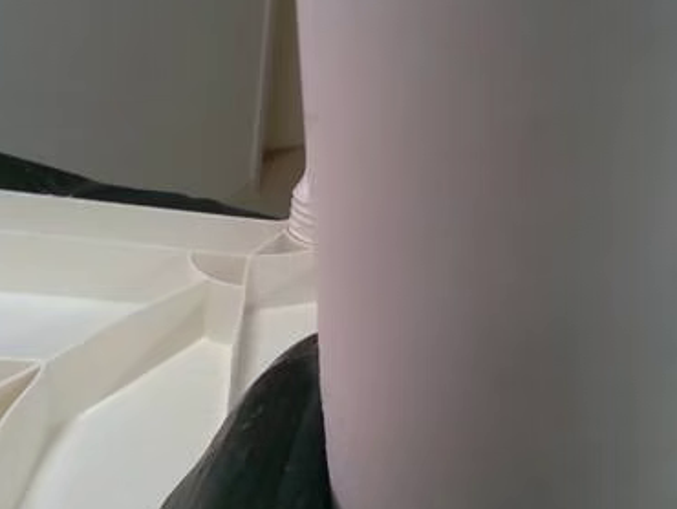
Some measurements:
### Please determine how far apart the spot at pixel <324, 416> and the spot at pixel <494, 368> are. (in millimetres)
~19 millimetres

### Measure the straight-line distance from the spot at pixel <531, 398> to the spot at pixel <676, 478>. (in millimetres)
~13 millimetres

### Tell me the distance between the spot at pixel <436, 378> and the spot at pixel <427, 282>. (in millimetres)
~7 millimetres

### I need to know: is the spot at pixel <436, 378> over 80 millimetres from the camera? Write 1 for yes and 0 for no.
0

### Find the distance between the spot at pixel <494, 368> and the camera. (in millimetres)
~51 millimetres

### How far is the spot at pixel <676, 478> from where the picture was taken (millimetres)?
~52 millimetres

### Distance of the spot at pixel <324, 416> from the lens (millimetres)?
~64 millimetres

